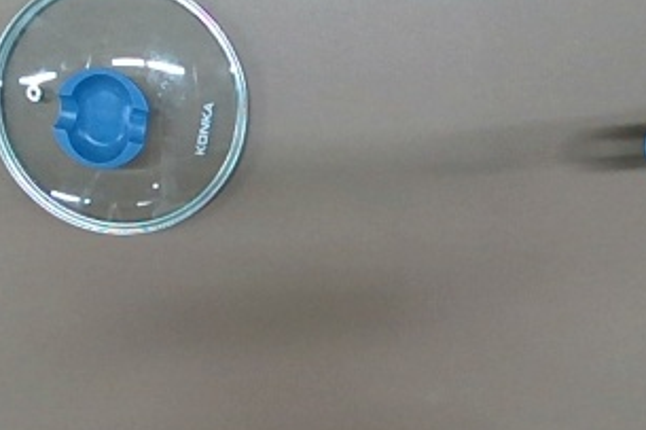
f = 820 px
After a top-bottom mirror of this image, would the blue knob sit in the left or right half? Left.
Which half of the picture (right or left) would you mask so that the blue knob stays visible? Right.
